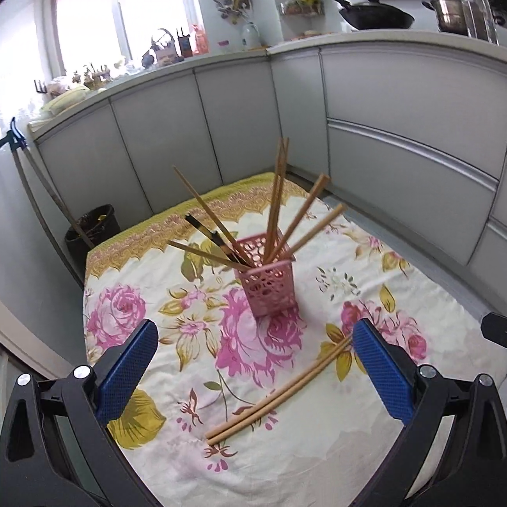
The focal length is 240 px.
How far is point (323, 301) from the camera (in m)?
0.359
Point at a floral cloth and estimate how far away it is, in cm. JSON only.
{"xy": [314, 451], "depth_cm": 19.8}
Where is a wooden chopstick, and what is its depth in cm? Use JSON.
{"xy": [281, 395], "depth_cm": 25.8}
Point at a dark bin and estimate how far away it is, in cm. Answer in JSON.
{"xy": [97, 229], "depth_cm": 75.7}
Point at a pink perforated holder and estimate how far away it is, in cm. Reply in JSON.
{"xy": [268, 286], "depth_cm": 31.9}
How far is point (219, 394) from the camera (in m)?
0.273
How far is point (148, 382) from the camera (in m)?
0.292
